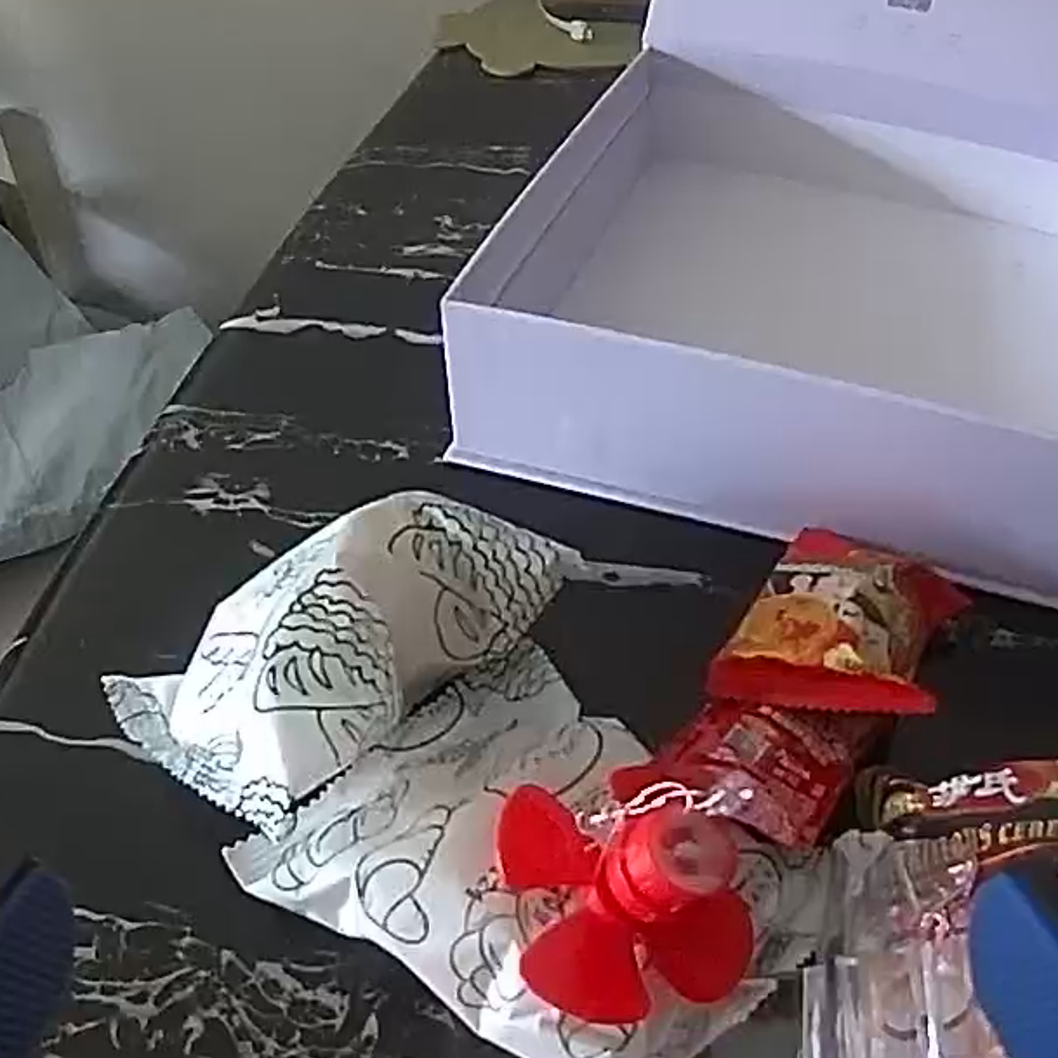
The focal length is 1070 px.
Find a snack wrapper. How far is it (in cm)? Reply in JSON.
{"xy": [407, 593], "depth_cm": 22.3}
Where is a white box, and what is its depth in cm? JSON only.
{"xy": [852, 263], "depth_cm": 40.2}
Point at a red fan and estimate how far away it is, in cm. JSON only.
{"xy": [659, 899], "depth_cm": 16.9}
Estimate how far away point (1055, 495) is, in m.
0.257
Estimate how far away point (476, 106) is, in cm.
52.1
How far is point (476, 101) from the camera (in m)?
0.528
